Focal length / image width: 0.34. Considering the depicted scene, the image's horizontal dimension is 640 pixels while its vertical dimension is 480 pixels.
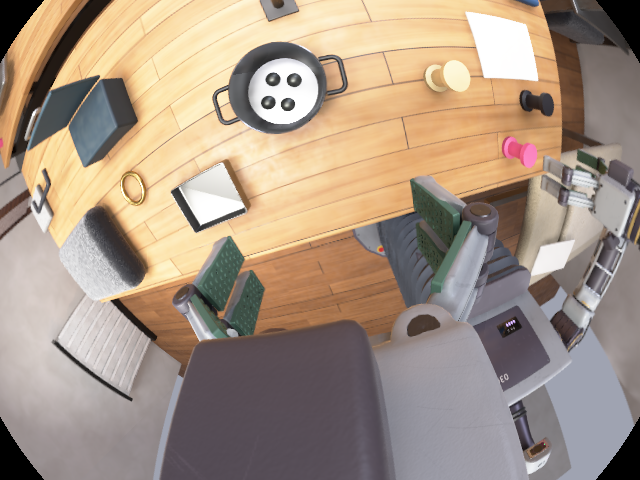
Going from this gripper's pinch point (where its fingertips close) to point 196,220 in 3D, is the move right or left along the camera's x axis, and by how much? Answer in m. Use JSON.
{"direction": "left", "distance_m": 0.354}

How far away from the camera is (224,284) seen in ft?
0.369

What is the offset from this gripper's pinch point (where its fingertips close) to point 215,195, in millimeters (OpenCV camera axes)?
(-276, -116, 384)

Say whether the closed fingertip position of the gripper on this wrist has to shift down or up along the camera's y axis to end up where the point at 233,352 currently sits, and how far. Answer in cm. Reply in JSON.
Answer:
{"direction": "down", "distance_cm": 1.6}

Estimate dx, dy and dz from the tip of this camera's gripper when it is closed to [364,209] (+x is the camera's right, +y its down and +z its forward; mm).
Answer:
(110, -80, 422)

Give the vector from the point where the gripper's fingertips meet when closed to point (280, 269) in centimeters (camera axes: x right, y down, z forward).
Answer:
(-30.5, 22.3, 150.8)

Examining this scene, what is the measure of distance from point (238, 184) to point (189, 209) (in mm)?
177

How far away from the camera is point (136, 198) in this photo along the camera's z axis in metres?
0.508

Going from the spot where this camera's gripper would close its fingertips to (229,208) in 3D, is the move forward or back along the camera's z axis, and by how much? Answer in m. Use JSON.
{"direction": "forward", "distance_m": 0.407}

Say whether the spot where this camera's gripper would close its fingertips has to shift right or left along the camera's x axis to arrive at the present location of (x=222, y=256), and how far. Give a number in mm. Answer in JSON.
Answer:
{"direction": "left", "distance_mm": 61}

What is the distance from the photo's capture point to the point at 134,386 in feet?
5.994

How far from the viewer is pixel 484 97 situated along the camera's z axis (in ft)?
1.217

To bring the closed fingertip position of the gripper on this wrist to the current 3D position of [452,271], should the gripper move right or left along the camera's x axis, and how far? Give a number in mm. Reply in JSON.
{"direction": "right", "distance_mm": 34}

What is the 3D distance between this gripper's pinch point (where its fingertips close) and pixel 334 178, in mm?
404

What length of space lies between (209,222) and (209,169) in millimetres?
171

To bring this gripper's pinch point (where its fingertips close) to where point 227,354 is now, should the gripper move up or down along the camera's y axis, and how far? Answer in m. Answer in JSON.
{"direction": "down", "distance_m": 0.017}

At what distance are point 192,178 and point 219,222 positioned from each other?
0.442 ft

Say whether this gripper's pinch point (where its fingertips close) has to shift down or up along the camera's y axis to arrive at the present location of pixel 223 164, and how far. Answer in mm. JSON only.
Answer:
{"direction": "up", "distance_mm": 170}

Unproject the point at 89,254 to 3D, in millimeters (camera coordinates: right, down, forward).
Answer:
(-829, 52, 479)

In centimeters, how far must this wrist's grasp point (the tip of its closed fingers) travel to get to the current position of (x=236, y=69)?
38.1
